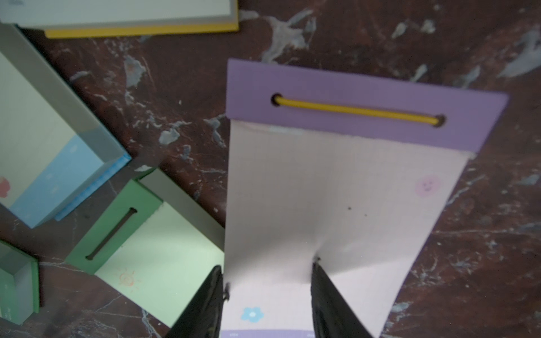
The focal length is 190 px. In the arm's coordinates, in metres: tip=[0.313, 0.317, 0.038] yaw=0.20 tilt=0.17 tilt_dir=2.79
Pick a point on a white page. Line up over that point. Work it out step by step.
White page: pixel (327, 195)
Spot straight below the gripper: (268, 268)
Error right in the picture ≈ 0.026 m
Error up in the picture ≈ 0.040 m
Picture right, in the arm's axes = (cos(yaw), sin(yaw)) = (cos(0.20), sin(0.20)) = (0.980, 0.199)
Picture up, in the arm's axes = (-sin(yaw), cos(yaw)) = (-0.199, 0.980)
Move = error right × picture right + error up × picture up = 0.026 × (0.980, 0.199) + 0.040 × (-0.199, 0.980) = (0.018, 0.044) m
Target = tip + move = (0.313, 0.317) + (0.018, 0.044) = (0.331, 0.361) m
Length of the move = √(0.018² + 0.044²) = 0.048 m
Lined up to begin with (within 0.02 m)? 0.048 ≥ 0.02, so no
